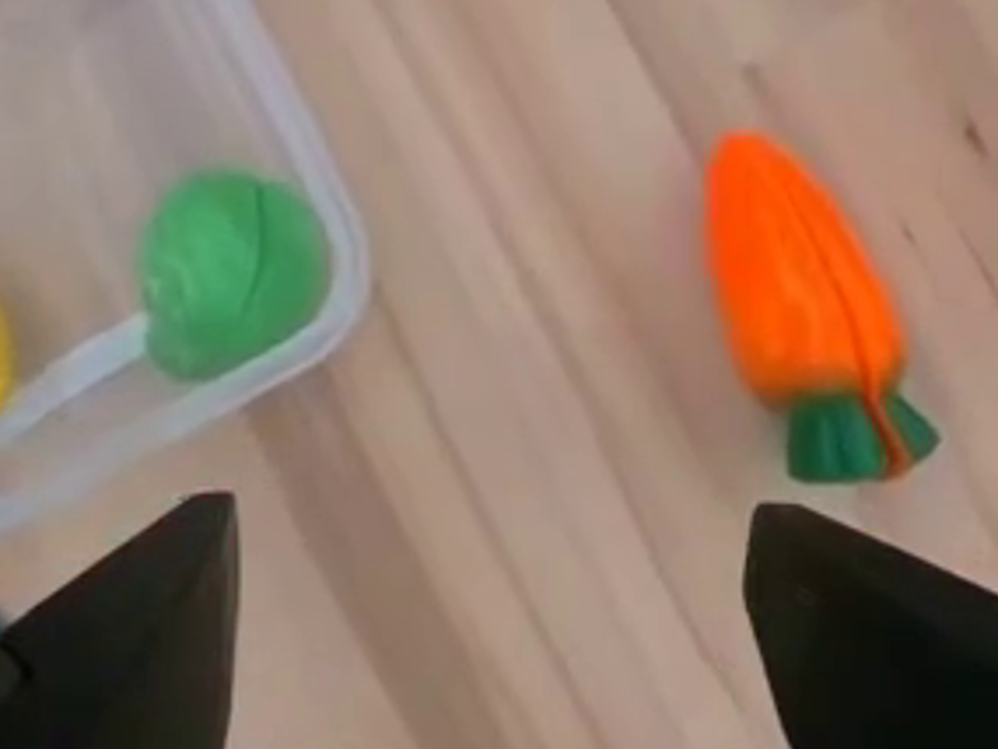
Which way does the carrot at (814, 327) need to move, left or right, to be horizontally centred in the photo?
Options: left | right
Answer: left
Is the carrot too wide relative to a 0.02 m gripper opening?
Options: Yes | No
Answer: Yes
